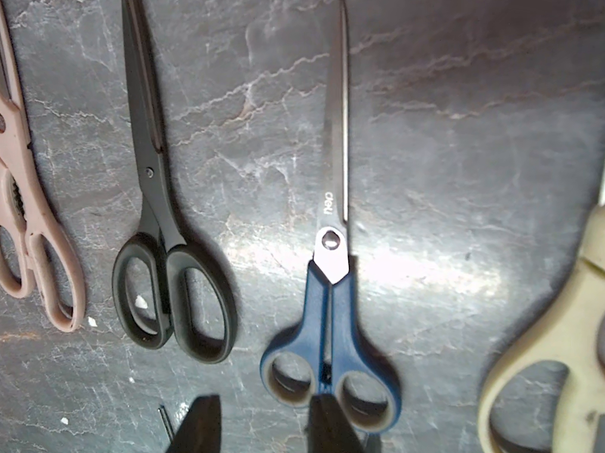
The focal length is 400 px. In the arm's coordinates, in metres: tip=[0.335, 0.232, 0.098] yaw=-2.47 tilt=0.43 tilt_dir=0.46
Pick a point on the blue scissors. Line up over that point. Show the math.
Blue scissors: pixel (323, 341)
Where the gripper would land: (342, 254)
Gap right in the picture: about -0.005 m
Gap up in the picture: about -0.043 m
Picture right, in the arm's axes = (cos(yaw), sin(yaw)) = (cos(-2.47), sin(-2.47)) = (-0.783, -0.622)
Picture up, in the arm's axes = (-sin(yaw), cos(yaw)) = (0.622, -0.783)
Move = gap right * picture right + gap up * picture up = -0.005 * (-0.783, -0.622) + (-0.043) * (0.622, -0.783) = (-0.023, 0.037) m
New position = tip + move = (0.335, 0.232) + (-0.023, 0.037) = (0.312, 0.269) m
Distance to move = sqrt((-0.023)^2 + 0.037^2) = 0.044 m
Lined up before moving (within 0.02 m)? 0.044 >= 0.02, so no
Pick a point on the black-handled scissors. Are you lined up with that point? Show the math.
Black-handled scissors: pixel (160, 249)
Where the gripper would land: (342, 254)
Gap right in the picture: about -0.091 m
Gap up in the picture: about -0.017 m
Picture right, in the arm's axes = (cos(yaw), sin(yaw)) = (cos(-2.47), sin(-2.47)) = (-0.783, -0.622)
Picture up, in the arm's axes = (-sin(yaw), cos(yaw)) = (0.622, -0.783)
Move = gap right * picture right + gap up * picture up = -0.091 * (-0.783, -0.622) + (-0.017) * (0.622, -0.783) = (0.061, 0.070) m
New position = tip + move = (0.335, 0.232) + (0.061, 0.070) = (0.396, 0.302) m
Distance to move = sqrt(0.061^2 + 0.070^2) = 0.093 m
Lined up (within 0.02 m)? 0.093 >= 0.02, so no
